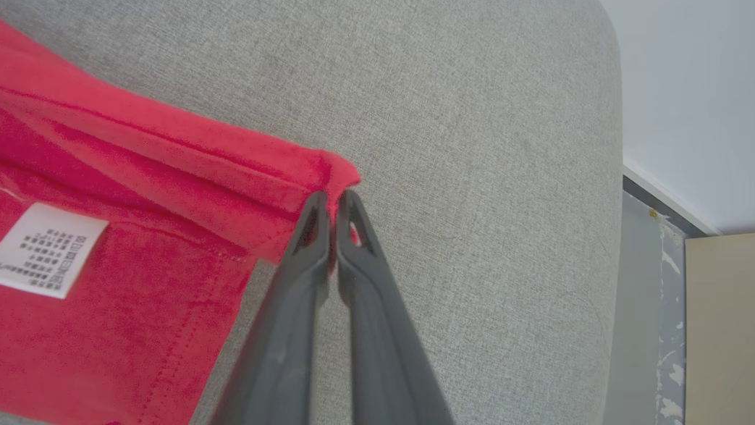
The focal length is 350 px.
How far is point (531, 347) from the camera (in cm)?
21.3
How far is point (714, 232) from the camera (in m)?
0.86
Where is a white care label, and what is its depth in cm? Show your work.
Position in the image: (41, 250)
Endpoints: (9, 231), (79, 271)
Size in pixels = sqrt((79 - 9)**2 + (271 - 231)**2) = 81 px
Physical size ~ 2.7 cm
Depth = focal length * physical size / size in pixels = 350 * 2.7 / 81 = 11.7 cm
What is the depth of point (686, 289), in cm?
85.9
